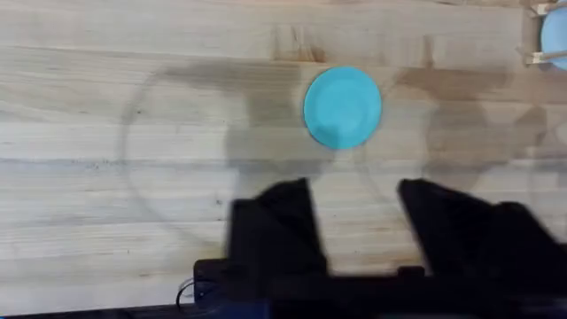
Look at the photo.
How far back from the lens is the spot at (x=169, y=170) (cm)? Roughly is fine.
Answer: around 44 cm
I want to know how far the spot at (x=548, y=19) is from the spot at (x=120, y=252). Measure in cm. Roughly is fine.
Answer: around 70 cm
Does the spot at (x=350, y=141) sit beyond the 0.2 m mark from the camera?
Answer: yes
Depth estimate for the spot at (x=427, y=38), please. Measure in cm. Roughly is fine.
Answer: around 47 cm
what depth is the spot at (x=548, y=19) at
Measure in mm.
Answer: around 473 mm
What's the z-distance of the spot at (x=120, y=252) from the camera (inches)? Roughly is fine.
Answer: around 18 in
